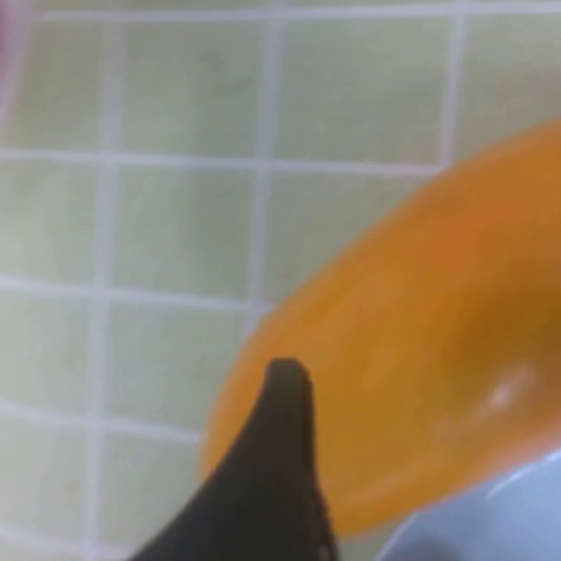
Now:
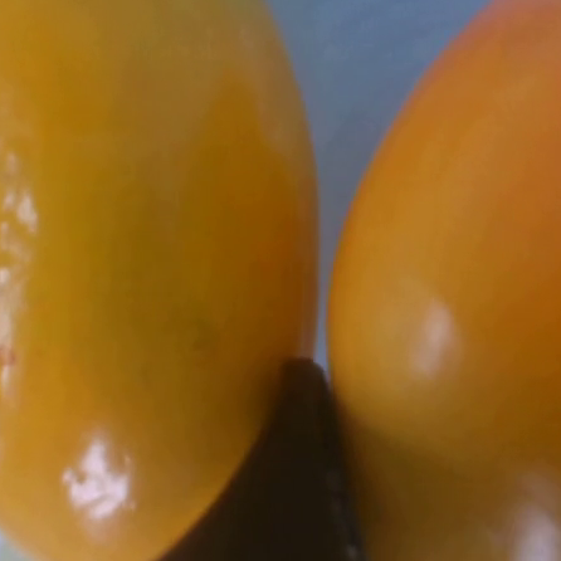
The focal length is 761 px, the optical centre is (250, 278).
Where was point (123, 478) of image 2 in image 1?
out of view
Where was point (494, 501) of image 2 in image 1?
out of view
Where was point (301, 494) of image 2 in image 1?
on the gripper
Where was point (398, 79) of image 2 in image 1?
out of view
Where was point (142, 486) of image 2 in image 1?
out of view
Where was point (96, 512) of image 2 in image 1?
out of view
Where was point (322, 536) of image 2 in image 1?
on the gripper
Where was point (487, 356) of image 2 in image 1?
out of view
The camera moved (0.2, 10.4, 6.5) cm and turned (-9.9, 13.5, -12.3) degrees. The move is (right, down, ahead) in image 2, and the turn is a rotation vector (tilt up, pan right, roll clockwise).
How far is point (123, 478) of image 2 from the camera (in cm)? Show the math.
In image 1: out of view, so can't triangulate
Estimated depth ~ 10.6 cm
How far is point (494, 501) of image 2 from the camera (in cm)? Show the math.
In image 1: out of view, so can't triangulate
Estimated depth ~ 8.6 cm
